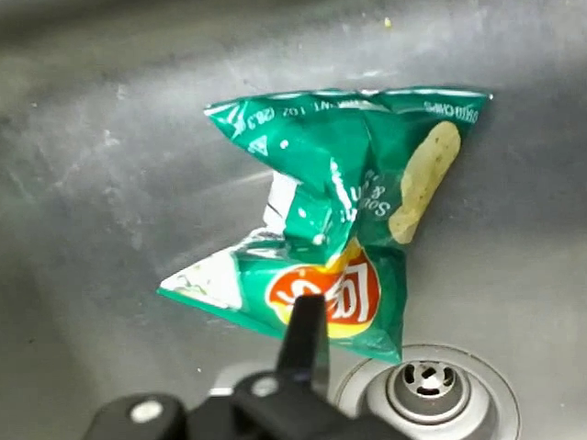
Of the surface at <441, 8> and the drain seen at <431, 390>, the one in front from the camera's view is the surface at <441, 8>.
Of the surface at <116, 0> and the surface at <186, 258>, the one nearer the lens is the surface at <116, 0>.
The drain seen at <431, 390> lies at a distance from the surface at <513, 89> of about 20.5 cm.
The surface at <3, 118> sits 35.8 cm from the camera.
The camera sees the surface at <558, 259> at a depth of 34.5 cm.
